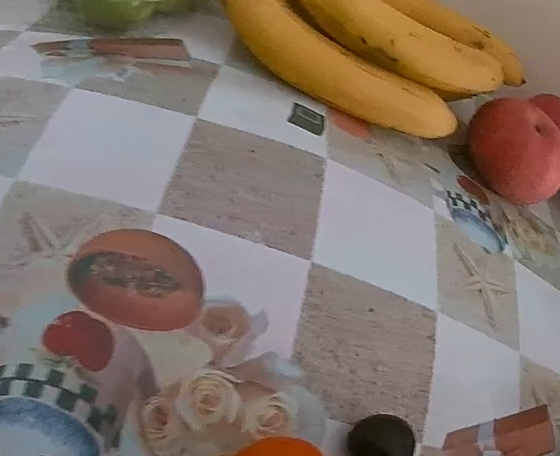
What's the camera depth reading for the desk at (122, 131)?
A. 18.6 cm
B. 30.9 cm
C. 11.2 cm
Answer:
A. 18.6 cm
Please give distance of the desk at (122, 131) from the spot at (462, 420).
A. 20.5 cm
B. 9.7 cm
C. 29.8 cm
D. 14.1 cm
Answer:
A. 20.5 cm
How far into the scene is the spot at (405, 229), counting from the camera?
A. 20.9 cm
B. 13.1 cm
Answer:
A. 20.9 cm
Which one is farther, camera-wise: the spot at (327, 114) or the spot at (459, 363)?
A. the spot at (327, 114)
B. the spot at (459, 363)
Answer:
A. the spot at (327, 114)
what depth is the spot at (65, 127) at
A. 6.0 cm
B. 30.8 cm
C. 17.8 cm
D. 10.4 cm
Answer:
C. 17.8 cm
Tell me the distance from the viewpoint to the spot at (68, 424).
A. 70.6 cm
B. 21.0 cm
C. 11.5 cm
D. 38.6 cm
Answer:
C. 11.5 cm
